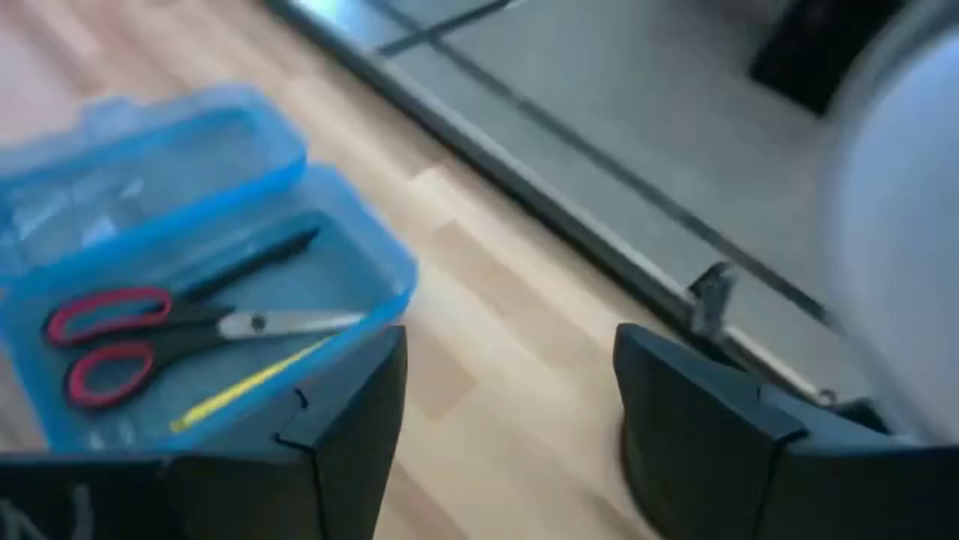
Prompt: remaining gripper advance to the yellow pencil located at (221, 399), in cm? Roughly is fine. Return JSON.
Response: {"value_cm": 14}

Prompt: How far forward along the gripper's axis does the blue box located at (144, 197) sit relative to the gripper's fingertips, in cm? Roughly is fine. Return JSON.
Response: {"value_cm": 27}

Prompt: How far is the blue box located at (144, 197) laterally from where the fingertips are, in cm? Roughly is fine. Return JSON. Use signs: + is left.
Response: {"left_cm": 27}

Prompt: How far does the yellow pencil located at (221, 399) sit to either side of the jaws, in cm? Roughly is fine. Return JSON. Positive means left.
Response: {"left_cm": 16}

